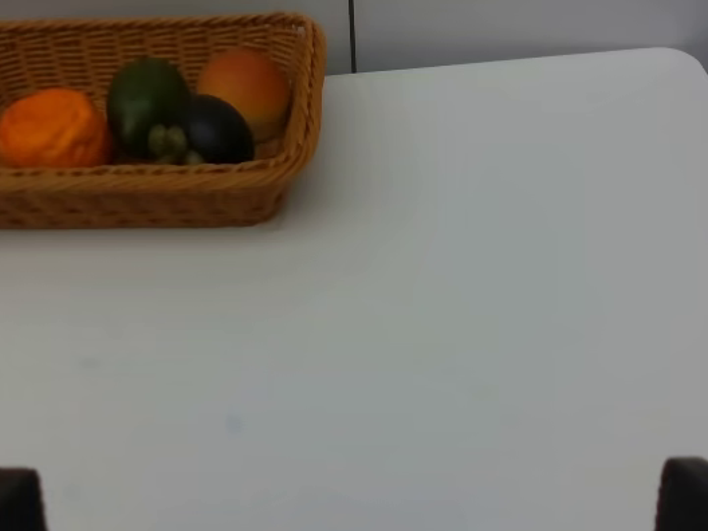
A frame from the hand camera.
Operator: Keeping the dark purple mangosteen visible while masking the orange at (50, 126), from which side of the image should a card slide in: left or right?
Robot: left
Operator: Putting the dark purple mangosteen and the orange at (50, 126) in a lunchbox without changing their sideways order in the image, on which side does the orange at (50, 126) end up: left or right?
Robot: left
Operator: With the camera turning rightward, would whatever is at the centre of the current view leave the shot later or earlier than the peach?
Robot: later
